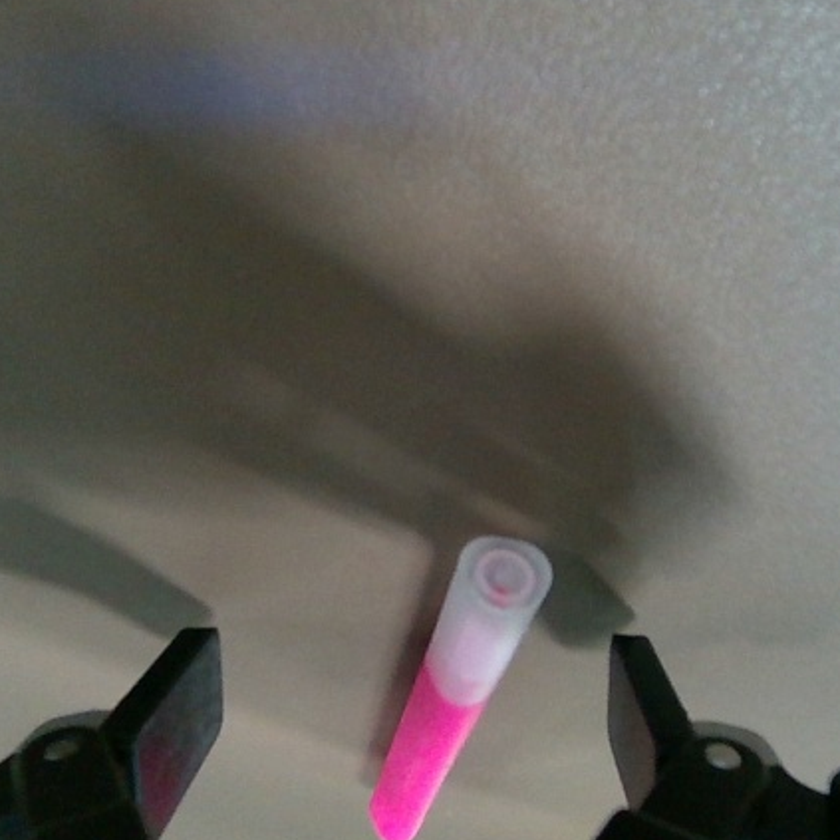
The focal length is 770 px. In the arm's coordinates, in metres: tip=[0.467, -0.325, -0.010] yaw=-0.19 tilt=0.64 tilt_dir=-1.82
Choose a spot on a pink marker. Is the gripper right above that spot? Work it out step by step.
Pink marker: at (499, 588)
Where the gripper would land: (414, 690)
Offset right in the picture: about 0.018 m
Offset up in the picture: about 0.050 m
Picture right, in the arm's axes = (cos(yaw), sin(yaw)) = (cos(-0.19), sin(-0.19)) = (0.982, -0.189)
Picture up, in the arm's axes = (-sin(yaw), cos(yaw)) = (0.189, 0.982)
Move = offset right * picture right + offset up * picture up = 0.018 * (0.982, -0.189) + 0.050 * (0.189, 0.982) = (0.027, 0.046) m
Target = tip + move = (0.467, -0.325) + (0.027, 0.046) = (0.494, -0.279) m
Distance to move = sqrt(0.027^2 + 0.046^2) = 0.053 m
Lined up (within 0.02 m)? 0.053 >= 0.02, so no
